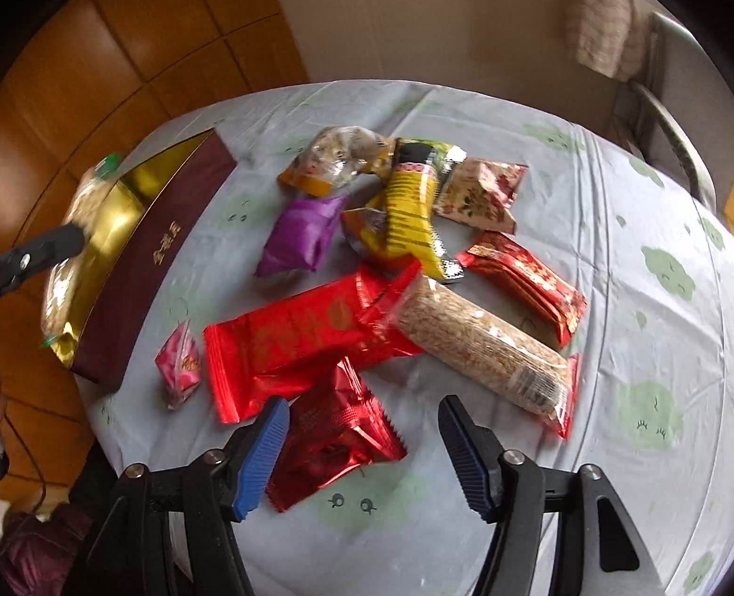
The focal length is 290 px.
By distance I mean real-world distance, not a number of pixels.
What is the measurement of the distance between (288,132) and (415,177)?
8.26 inches

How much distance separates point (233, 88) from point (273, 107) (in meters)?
0.89

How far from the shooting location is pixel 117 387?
0.543ft

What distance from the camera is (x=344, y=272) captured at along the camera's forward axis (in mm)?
173

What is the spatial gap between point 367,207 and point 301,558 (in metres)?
0.20

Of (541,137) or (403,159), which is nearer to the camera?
(403,159)

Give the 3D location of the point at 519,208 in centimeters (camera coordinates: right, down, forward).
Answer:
(10.7, -6.5, 17.7)

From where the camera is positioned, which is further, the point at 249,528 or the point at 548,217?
the point at 548,217

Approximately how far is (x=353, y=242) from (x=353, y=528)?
15.3cm

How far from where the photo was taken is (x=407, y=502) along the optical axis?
0.11 meters

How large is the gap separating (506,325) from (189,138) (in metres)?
0.36

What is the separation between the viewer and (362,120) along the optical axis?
0.872 feet

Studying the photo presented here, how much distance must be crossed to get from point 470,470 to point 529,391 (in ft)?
0.17

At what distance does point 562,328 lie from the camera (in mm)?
124

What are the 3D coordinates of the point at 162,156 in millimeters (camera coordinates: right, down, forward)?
(-269, -196, 281)

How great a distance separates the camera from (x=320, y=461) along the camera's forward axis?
0.373 feet

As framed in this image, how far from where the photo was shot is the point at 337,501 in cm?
11.3

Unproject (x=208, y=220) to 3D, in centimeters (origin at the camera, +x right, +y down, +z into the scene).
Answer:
(-14.7, -7.5, 23.3)

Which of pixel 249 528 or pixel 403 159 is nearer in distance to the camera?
pixel 249 528

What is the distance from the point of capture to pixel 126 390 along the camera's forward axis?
16.5 cm

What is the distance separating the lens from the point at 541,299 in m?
0.13

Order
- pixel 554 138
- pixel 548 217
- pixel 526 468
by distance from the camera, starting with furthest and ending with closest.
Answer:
pixel 554 138 → pixel 548 217 → pixel 526 468

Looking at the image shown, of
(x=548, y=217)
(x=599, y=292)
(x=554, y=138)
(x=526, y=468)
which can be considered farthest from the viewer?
(x=554, y=138)
